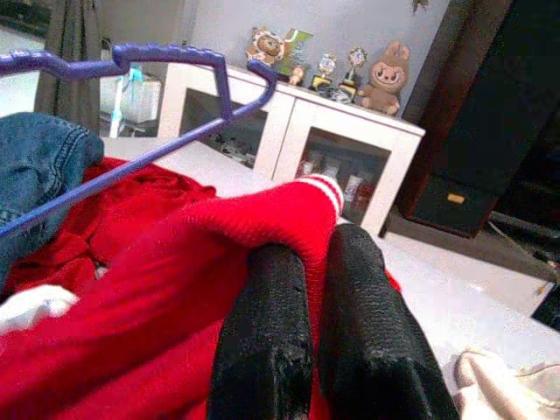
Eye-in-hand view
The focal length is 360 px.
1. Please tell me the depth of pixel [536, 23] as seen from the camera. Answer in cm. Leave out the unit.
85.8
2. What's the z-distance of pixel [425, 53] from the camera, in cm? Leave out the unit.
118.9
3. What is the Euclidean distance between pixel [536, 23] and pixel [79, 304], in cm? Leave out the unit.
112.3
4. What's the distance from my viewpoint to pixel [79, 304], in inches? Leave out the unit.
4.2
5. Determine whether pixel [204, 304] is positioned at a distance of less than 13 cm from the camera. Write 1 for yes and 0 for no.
1
